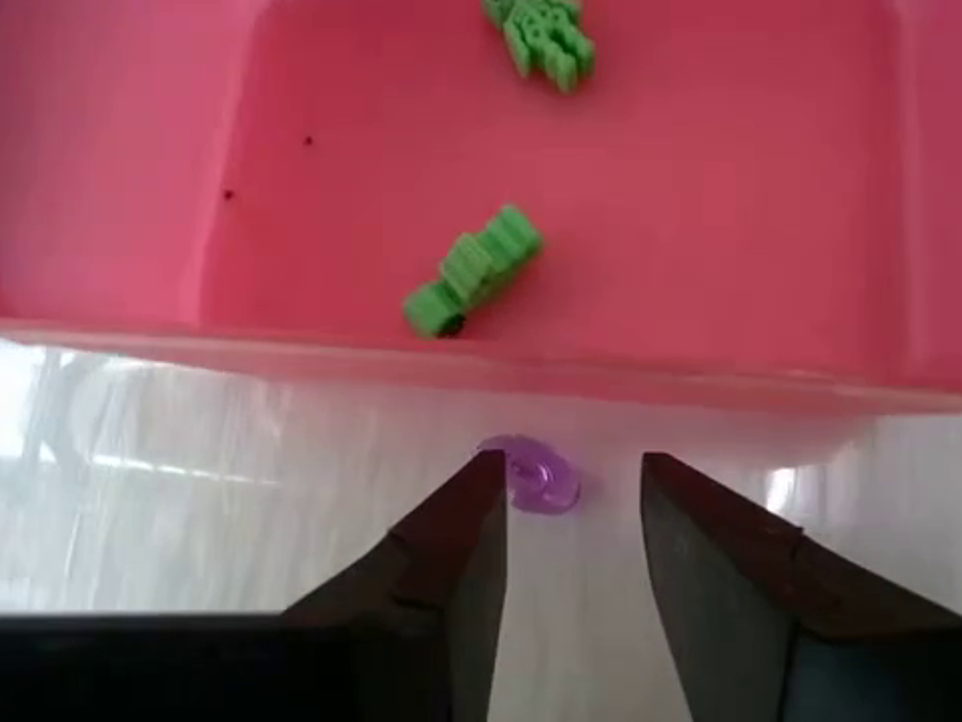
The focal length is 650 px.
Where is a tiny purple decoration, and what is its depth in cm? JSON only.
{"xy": [544, 490], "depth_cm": 13.9}
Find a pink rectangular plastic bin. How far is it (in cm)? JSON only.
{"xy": [828, 187], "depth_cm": 14.7}
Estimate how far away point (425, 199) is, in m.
0.157
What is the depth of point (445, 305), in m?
0.139
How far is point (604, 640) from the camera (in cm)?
13.4
